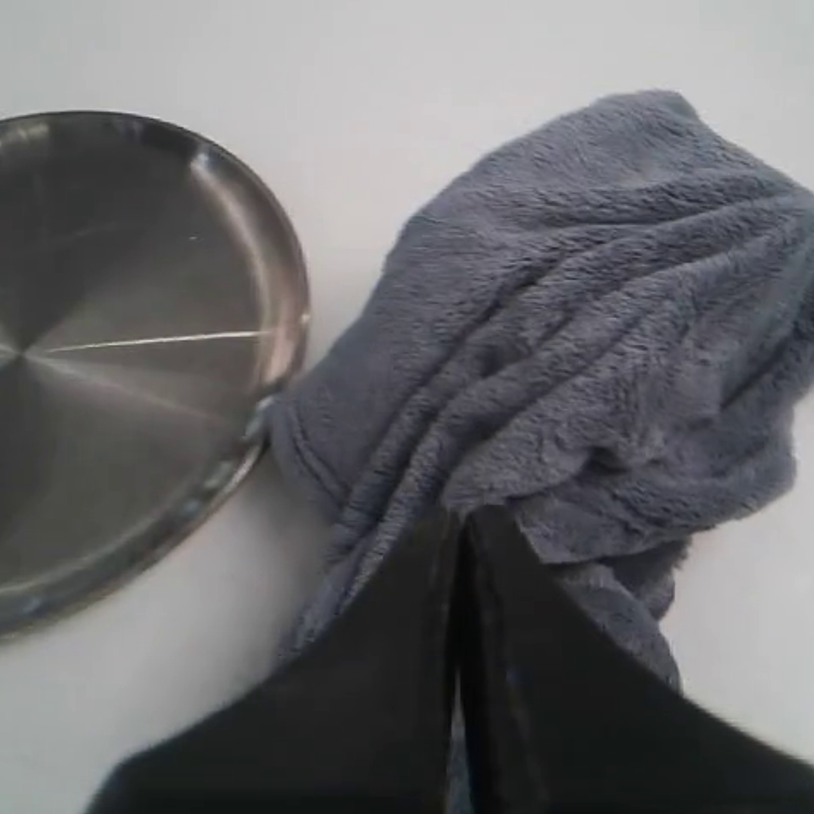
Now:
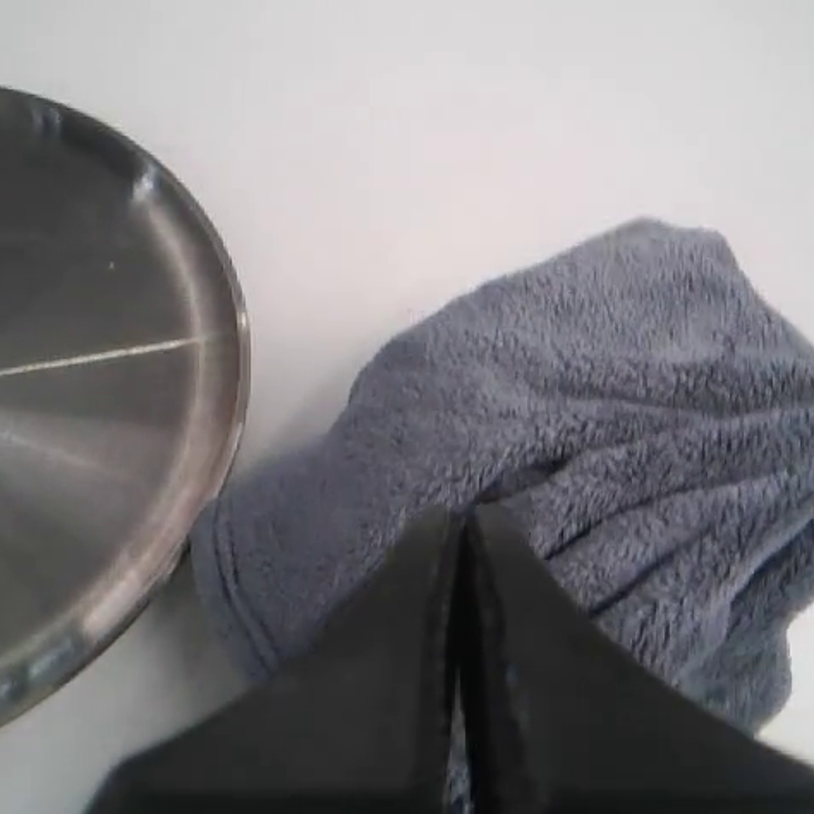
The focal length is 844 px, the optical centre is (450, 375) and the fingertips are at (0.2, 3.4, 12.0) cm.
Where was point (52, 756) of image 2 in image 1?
[170, 609]
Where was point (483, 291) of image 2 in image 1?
[477, 164]
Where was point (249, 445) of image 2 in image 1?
[312, 352]
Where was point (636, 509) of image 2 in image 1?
[607, 293]
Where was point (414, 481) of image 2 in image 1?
[431, 314]
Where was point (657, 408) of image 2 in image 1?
[626, 224]
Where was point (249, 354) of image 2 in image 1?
[308, 288]
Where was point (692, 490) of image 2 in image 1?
[654, 272]
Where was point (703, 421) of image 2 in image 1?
[662, 223]
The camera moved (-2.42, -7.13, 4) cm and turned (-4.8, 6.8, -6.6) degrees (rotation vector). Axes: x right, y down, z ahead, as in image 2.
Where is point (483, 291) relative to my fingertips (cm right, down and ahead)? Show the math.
Same point in image 1: (477, 164)
Lens distortion: small
Without the rotation = (477, 164) rotated by (4.8, -6.8, 6.6) degrees = (405, 86)
Parallax in y = 86 − 291 = -205 px
Pixels from centre = 86 − 375 = -289 px
Depth = (focal length × move down − pixels from centre × move ahead) ÷ parallax = (844 × (-7.13) − (-289) × 4) ÷ (-205) = (-6017.72 − (-1156)) ÷ (-205) = -4861.72 ÷ (-205) = 23.7 cm
Right of the camera = (x − centre x) × depth ÷ focal length = (483 − 450) × 23.7 ÷ 844 = 0.9 cm
Down from the camera = (y − centre y) × depth ÷ focal length = (291 − 375) × 23.7 ÷ 844 = -2.4 cm
From the fingertips = (right, down, depth) − fingertips = (0.9, -2.4, 23.7) − (0.2, 3.4, 12.0) = (0.7, -5.8, 11.7) cm
Between the fingers? no
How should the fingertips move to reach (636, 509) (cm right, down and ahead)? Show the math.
Same point in image 1: (607, 293)
Lens distortion: small
Without the rotation = (607, 293) rotated by (4.8, -6.8, 6.6) degrees = (519, 236)
Parallax in y = 236 − 509 = -273 px
Pixels from centre = 236 − 375 = -139 px
Depth = (focal length × move down − pixels from centre × move ahead) ÷ parallax = (844 × (-7.13) − (-139) × 4) ÷ (-273) = (-6017.72 − (-556)) ÷ (-273) = -5461.72 ÷ (-273) = 20.0 cm
Right of the camera = (x − centre x) × depth ÷ focal length = (636 − 450) × 20.0 ÷ 844 = 4.4 cm
Down from the camera = (y − centre y) × depth ÷ focal length = (509 − 375) × 20.0 ÷ 844 = 3.2 cm
From the fingertips = (right, down, depth) − fingertips = (4.4, 3.2, 20.0) − (0.2, 3.4, 12.0) = (4.2, -0.2, 8.0) cm
Between the fingers? no
